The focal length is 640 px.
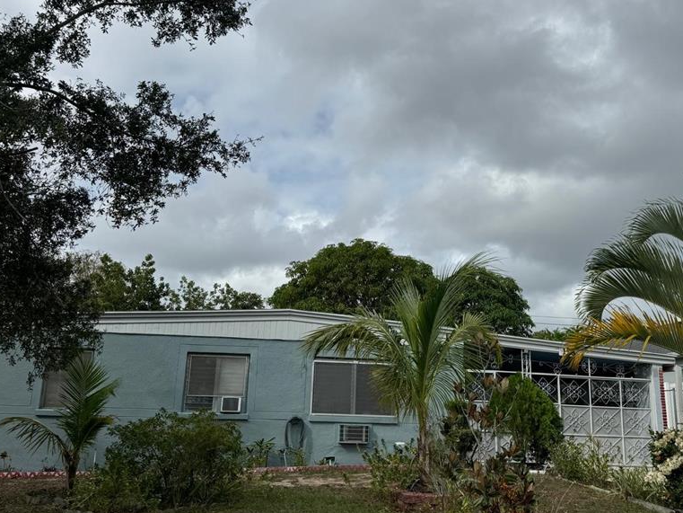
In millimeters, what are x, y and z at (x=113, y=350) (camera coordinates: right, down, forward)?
(-4131, 1714, 11824)

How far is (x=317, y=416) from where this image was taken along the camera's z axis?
1225 centimetres

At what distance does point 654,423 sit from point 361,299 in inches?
588

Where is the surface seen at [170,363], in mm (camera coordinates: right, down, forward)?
(-3147, 1979, 12007)

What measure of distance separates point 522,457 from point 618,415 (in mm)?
9723

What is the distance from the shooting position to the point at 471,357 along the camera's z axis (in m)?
8.76

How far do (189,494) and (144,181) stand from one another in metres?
3.77

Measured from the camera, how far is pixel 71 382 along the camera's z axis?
8.37 m

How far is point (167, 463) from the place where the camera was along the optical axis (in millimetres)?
7625

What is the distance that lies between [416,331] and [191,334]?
555 cm

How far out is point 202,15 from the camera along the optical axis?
7469 mm

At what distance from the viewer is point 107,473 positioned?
24.6 ft

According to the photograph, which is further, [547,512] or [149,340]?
[149,340]

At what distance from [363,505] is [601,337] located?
137 inches

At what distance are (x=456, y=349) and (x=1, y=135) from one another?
570cm

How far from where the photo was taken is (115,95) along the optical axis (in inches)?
285

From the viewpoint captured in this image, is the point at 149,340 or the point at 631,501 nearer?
the point at 631,501

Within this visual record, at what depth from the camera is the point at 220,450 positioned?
306 inches

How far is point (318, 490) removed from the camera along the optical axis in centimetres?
886

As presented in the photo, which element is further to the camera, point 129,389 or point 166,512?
point 129,389

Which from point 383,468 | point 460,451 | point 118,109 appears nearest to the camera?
point 460,451

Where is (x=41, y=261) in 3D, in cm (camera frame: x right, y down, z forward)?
(-320, 6, 699)

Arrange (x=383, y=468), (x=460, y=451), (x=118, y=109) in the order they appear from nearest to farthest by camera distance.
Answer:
(x=460, y=451) → (x=118, y=109) → (x=383, y=468)
